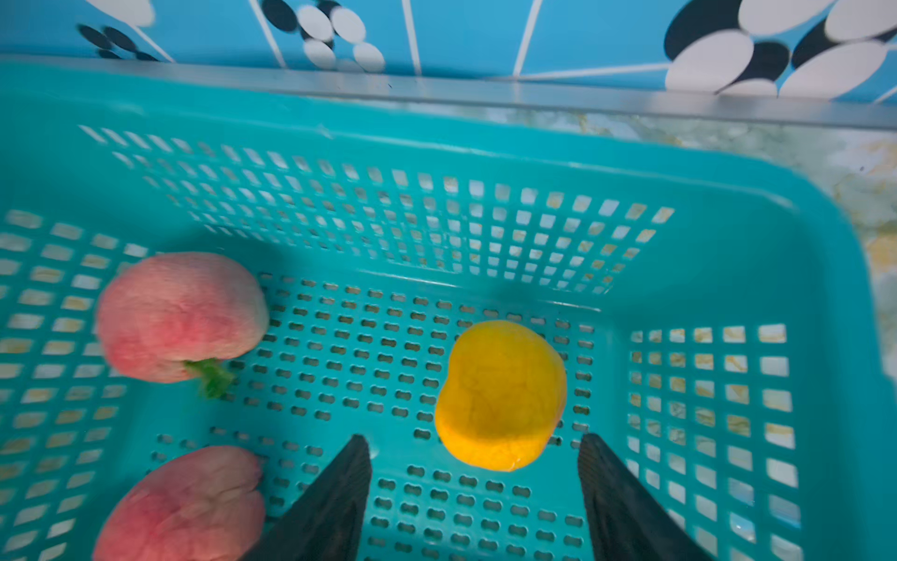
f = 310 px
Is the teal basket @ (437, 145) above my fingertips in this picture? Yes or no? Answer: yes
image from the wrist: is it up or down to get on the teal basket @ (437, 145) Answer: up
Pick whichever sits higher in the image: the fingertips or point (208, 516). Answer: the fingertips
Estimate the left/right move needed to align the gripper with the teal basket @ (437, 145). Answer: left: 0.5 in
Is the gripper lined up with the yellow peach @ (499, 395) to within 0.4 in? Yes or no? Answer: no
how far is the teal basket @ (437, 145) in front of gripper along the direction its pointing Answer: 2.3 in
